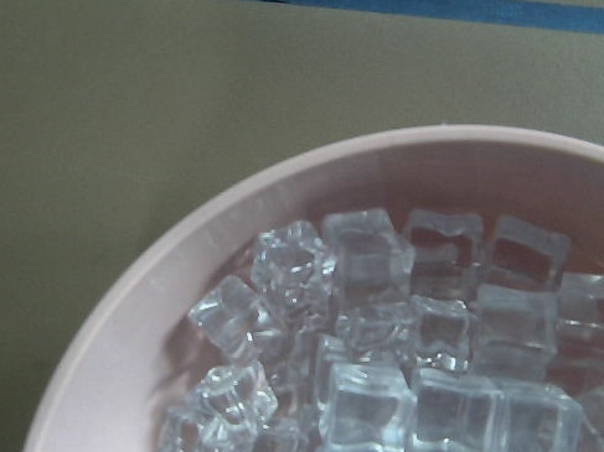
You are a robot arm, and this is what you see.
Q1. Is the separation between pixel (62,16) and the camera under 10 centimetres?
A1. Nope

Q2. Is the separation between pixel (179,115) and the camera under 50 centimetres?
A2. Yep

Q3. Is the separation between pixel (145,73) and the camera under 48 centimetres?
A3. Yep

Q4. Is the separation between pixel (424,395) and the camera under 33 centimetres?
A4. Yep

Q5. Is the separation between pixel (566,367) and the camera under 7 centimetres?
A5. Nope

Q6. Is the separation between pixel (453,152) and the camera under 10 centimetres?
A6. Nope

